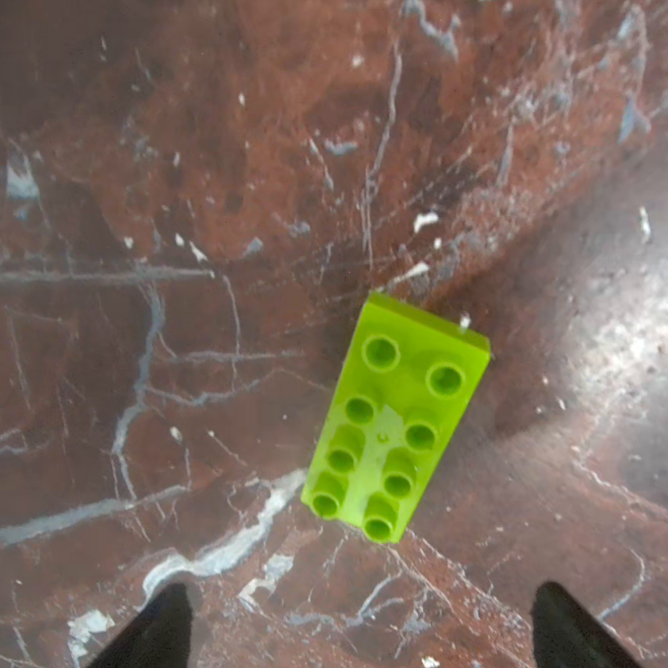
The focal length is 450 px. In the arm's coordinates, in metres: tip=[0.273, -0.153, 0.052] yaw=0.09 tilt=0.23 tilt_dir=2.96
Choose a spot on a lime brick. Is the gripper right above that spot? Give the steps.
Lime brick: pixel (393, 417)
Spot straight below the gripper: (386, 505)
Offset right in the image ≈ 0.001 m
Offset up in the image ≈ 0.024 m
Image right, in the arm's axes = (cos(yaw), sin(yaw)) = (cos(0.09), sin(0.09)) = (0.996, 0.090)
Image up, in the arm's axes = (-sin(yaw), cos(yaw)) = (-0.090, 0.996)
Move = offset right · image right + offset up · image up = 0.001 · (0.996, 0.090) + 0.024 · (-0.090, 0.996) = (-0.001, 0.024) m
New position = tip + move = (0.273, -0.153) + (-0.001, 0.024) = (0.272, -0.129) m
Length of the move = √((-0.001)² + 0.024²) = 0.024 m
Lined up (within 0.02 m)? 0.024 ≥ 0.02, so no
